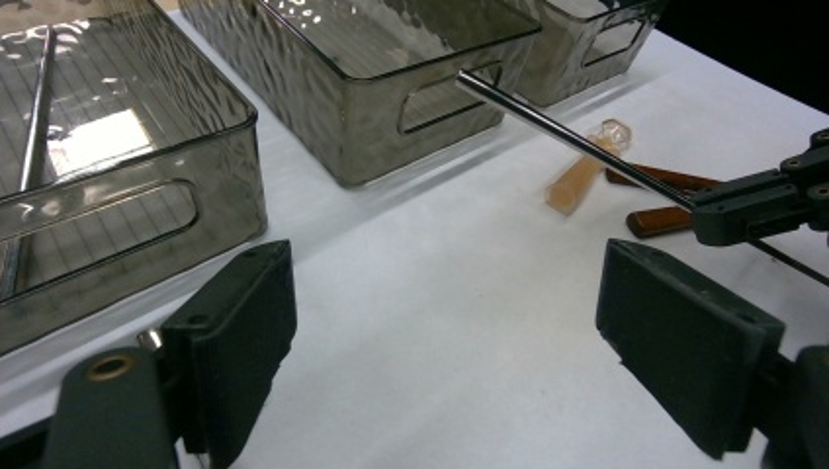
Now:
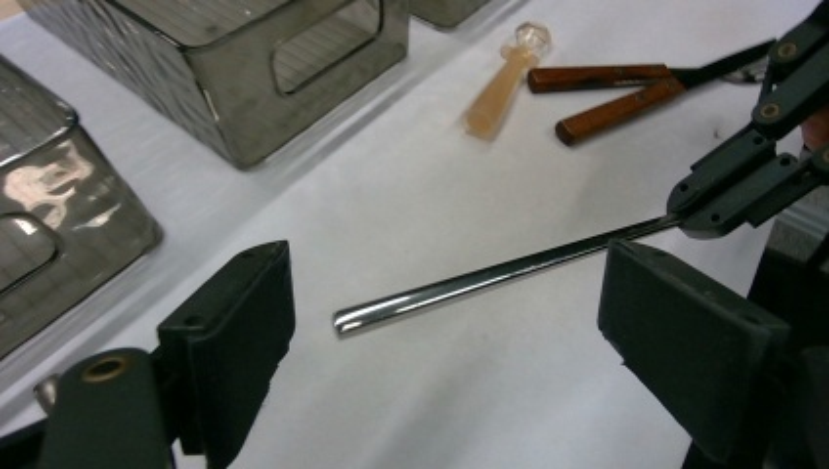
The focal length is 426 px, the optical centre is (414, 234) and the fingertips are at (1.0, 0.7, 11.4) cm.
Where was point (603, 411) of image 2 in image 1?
out of view
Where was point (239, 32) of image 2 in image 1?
[391, 74]
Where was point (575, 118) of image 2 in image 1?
[647, 213]
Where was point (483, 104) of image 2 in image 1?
[567, 181]
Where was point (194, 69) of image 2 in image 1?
[345, 95]
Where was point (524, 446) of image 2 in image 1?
out of view
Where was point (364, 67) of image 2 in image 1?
[467, 124]
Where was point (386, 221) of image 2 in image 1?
[465, 264]
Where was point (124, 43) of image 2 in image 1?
[278, 58]
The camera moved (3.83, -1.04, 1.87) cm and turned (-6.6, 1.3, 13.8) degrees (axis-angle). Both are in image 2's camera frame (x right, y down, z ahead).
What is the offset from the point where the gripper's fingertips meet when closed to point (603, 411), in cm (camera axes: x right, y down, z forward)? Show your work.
In image 1: out of view, so can't triangulate
Estimated depth ~ 17.4 cm
Right of the camera = (x - centre x) * depth / focal length = (603 - 414) * 17.4 / 426 = 7.7 cm
Down from the camera = (y - centre y) * depth / focal length = (411 - 234) * 17.4 / 426 = 7.2 cm
Offset = (right, down, depth) - fingertips = (7.7, 7.2, 17.4) - (1.0, 0.7, 11.4) = (6.7, 6.5, 6.0) cm
Would the fingertips close on that exact spot? no
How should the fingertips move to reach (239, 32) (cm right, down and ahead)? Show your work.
In image 1: (391, 74)
Lens distortion: small
Corrected for the turn = (391, 74) rotated by (6.6, -1.3, -13.8) degrees = (334, 27)
Disparity in x = 334 - 239 = 95 px
Pixels from centre = 334 - 414 = -80 px
Depth = (focal length * move right - pixels from centre * move ahead) / disparity = (426 * 3.83 - (-80) * 1.87) / 95 = (1631.58 - (-149.6)) / 95 = 1781.18 / 95 = 18.7 cm
Right of the camera ~ -7.8 cm
Down from the camera ~ -9.0 cm
Offset = (right, down, depth) - fingertips = (-7.8, -9.0, 18.7) - (1.0, 0.7, 11.4) = (-8.8, -9.7, 7.3) cm
Would the fingertips close on that exact spot? no
